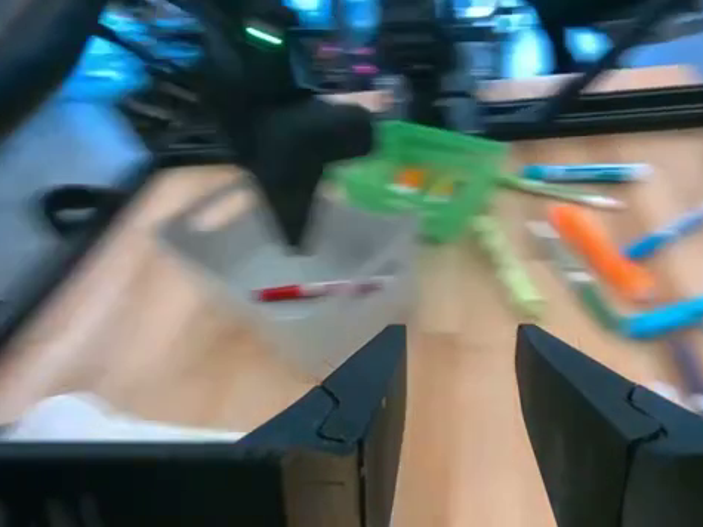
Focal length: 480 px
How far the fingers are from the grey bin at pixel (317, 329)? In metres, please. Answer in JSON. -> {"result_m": 0.217}
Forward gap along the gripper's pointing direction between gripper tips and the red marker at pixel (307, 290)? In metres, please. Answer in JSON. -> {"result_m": 0.297}
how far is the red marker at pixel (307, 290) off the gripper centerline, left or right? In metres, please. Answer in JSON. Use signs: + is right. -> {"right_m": -0.112}
